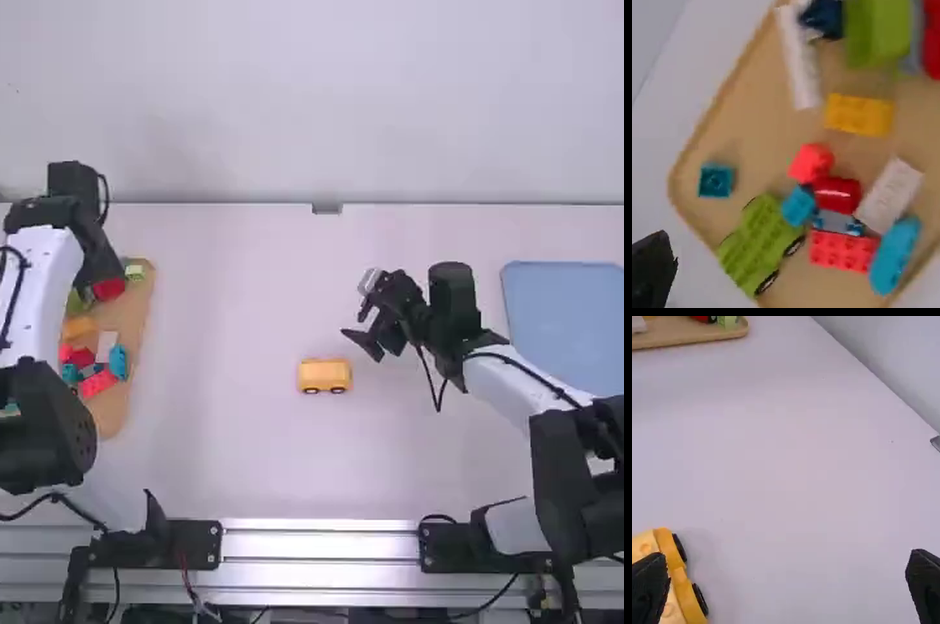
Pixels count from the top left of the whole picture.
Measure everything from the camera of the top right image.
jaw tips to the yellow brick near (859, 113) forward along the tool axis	0.196 m.
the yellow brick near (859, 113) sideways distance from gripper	Right 0.021 m.
